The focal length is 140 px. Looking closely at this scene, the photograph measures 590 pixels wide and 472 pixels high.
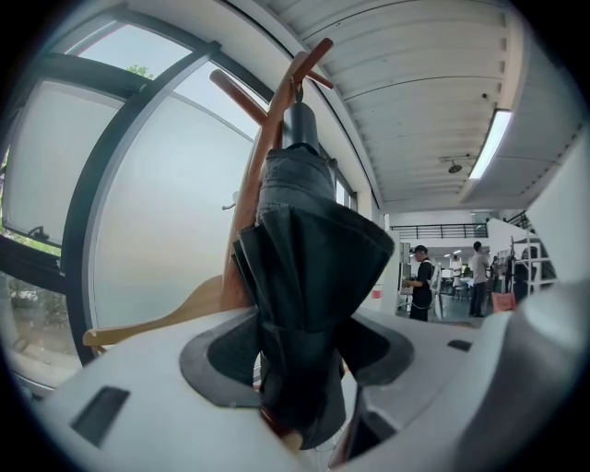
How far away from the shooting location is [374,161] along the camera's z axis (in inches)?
72.25

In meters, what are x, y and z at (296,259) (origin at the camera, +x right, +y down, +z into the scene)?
(0.000, 0.013, 0.075)

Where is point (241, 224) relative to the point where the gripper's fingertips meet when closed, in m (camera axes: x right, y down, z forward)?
(-0.053, -0.063, 0.000)

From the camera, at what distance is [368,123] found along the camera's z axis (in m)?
1.260

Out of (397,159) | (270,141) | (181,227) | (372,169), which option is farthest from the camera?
(372,169)

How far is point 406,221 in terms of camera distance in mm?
5470

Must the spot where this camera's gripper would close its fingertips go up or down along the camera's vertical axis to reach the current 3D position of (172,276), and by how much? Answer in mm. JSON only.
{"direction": "down", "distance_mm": 122}

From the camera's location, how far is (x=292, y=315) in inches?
3.06

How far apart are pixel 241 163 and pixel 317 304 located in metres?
0.900

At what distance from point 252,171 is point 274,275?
9.2 cm

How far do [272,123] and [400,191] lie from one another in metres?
3.253

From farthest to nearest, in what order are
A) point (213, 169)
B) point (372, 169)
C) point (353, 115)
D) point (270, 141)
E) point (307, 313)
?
point (372, 169) → point (353, 115) → point (213, 169) → point (270, 141) → point (307, 313)

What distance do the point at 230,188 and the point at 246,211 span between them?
0.718m

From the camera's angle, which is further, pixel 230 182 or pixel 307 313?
pixel 230 182

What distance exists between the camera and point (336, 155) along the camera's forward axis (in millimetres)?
1542

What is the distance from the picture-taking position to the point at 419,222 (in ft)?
16.457

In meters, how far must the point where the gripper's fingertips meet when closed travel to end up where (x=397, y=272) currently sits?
2.120

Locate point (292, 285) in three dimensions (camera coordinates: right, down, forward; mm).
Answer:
(-2, 28, 76)

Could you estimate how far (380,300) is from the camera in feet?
2.697

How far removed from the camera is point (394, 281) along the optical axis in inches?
64.89

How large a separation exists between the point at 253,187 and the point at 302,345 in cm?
12.8

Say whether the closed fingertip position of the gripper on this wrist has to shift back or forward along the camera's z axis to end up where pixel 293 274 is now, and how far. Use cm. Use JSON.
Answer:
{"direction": "back", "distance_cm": 3.4}

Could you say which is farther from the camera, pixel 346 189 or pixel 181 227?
pixel 346 189

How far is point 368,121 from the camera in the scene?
122.4cm

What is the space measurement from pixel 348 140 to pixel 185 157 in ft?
5.043

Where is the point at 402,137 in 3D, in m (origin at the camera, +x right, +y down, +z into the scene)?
(1.337, -1.246, 1.277)

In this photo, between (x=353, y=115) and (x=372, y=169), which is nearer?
(x=353, y=115)
